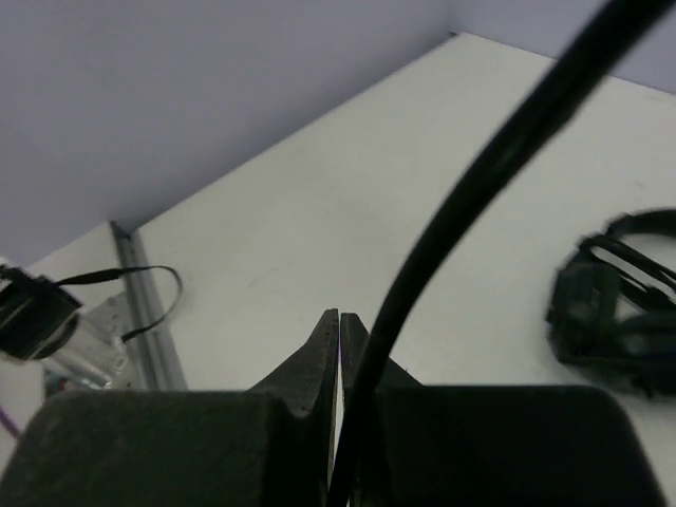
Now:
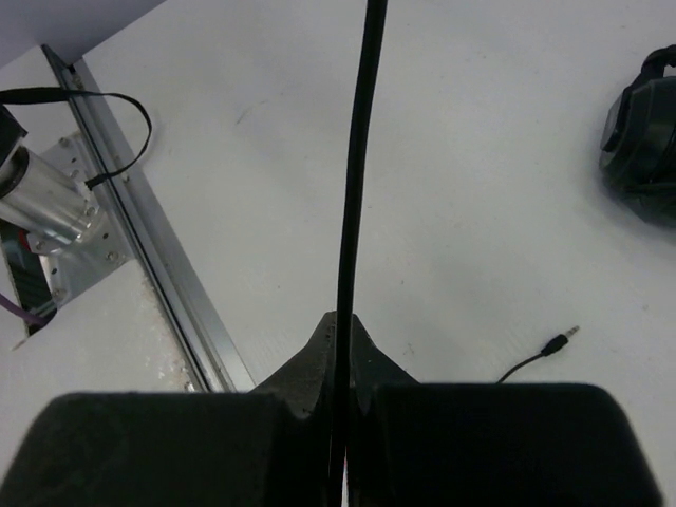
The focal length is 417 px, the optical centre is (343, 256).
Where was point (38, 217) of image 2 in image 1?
[77, 368]
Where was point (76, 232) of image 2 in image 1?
[106, 380]
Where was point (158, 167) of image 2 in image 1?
[182, 323]
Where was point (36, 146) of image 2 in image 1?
[86, 307]
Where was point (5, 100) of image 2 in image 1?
[71, 280]
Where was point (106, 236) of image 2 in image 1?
[129, 384]
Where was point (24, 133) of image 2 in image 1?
[80, 305]
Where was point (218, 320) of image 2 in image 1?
hidden
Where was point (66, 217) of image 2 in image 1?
[100, 366]
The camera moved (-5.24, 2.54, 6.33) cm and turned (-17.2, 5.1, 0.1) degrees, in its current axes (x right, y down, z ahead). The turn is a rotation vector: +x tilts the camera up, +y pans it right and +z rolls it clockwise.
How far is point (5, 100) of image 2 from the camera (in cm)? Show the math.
Match in image 1: (71, 280)
Lens distortion: small
Corrected for the turn = (71, 280) rotated by (17.2, -5.1, -0.1) degrees = (5, 151)
Parallax in y = 151 - 100 = 51 px
Pixels from centre = 151 - 256 = -105 px
Depth = (focal length * move down - pixels from centre * move ahead) / parallax = (417 * 2.54 - (-105) * 6.33) / 51 = (1059.18 - (-664.65)) / 51 = 1723.83 / 51 = 33.8 cm
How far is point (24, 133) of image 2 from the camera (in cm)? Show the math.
Match in image 1: (80, 305)
Lens distortion: small
Corrected for the turn = (80, 305) rotated by (17.2, -5.1, -0.1) degrees = (22, 178)
Parallax in y = 178 - 133 = 45 px
Pixels from centre = 178 - 256 = -78 px
Depth = (focal length * move down - pixels from centre * move ahead) / parallax = (417 * 2.54 - (-78) * 6.33) / 45 = (1059.18 - (-493.74)) / 45 = 1552.92 / 45 = 34.5 cm
